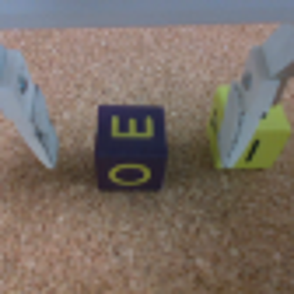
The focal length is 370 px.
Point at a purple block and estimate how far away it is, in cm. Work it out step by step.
Position in the image: (131, 152)
Opposite edges: (131, 106), (131, 187)
Span in pixels = 187 - 106 = 81 px
True span: about 4.2 cm
Distance = focal length * true span / span in pixels = 370 * 4.2 / 81 = 19.2 cm
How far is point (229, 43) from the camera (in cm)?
29.3
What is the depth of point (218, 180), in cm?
20.9
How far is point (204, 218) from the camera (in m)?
0.193
